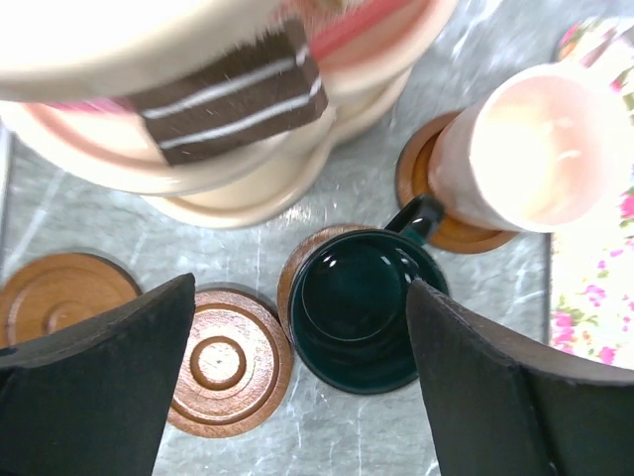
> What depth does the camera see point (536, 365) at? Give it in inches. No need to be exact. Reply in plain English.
Roughly 3 in from the viewpoint.
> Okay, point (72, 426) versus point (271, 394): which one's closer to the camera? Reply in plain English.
Going with point (72, 426).
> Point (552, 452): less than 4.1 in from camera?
Yes.
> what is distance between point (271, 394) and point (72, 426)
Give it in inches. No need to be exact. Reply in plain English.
The distance is about 9 in.
